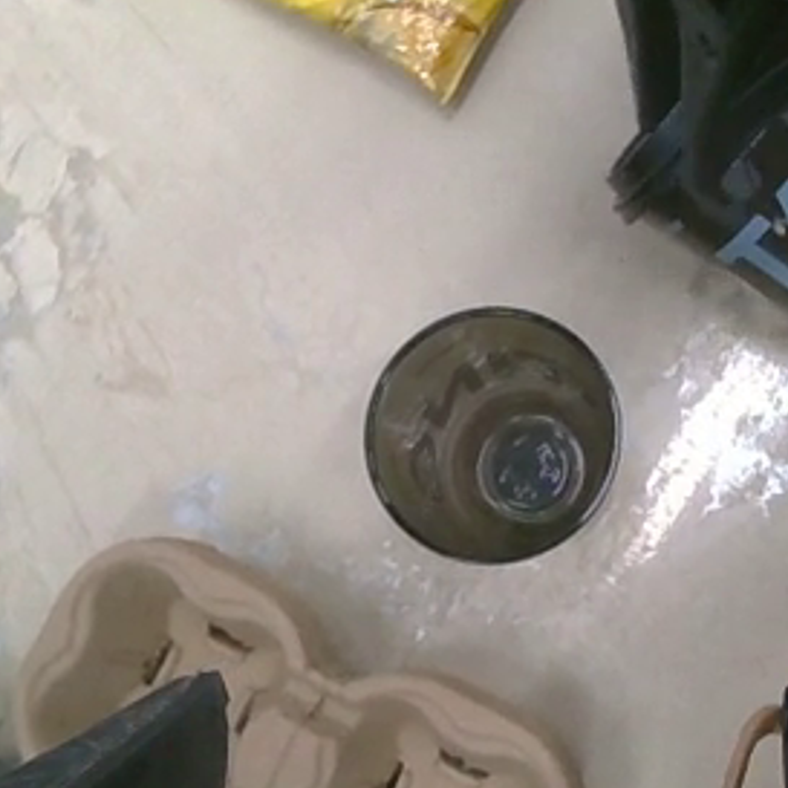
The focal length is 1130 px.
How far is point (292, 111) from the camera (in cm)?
50.6
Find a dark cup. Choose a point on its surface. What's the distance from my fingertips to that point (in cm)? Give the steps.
Where the fingertips would meet: at (498, 700), depth ≈ 14.8 cm
Dark cup: at (495, 411), depth ≈ 47.1 cm
Ahead = object depth - fingertip depth = 47.1 - 14.8 = 32.3 cm
Right of the fingertips ≈ -1.9 cm
Down from the fingertips ≈ -6.7 cm
Distance = sqrt(ahead^2 + right^2 + down^2) = sqrt(32.3^2 + (-1.9)^2 + (-6.7)^2) = 33.0 cm
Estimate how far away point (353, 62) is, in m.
0.51
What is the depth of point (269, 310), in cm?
49.9
